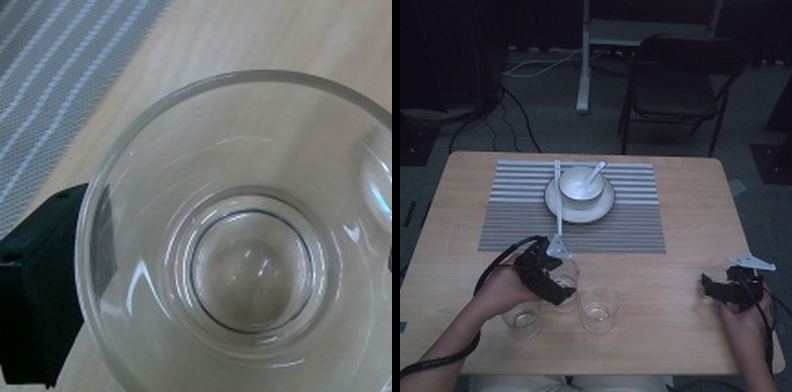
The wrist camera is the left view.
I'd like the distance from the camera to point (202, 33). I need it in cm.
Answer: 20.7 centimetres.
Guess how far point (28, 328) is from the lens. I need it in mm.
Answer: 71 millimetres.
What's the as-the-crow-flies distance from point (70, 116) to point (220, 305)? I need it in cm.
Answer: 12.3 centimetres.
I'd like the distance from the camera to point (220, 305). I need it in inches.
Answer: 5.6 inches.
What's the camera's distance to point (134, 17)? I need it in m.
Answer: 0.213 metres.
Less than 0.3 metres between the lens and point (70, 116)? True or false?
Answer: True.
